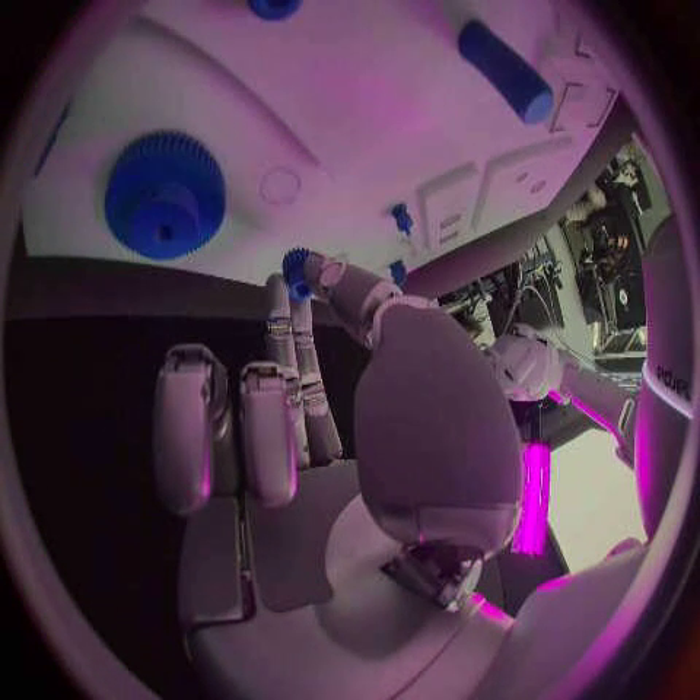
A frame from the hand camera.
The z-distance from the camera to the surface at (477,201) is 15.3 cm.
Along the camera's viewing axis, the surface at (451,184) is 12.0 cm out.
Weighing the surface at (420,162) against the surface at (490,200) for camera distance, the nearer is the surface at (420,162).
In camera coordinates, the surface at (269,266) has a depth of 15.9 cm.
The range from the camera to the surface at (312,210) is 12.2 cm.
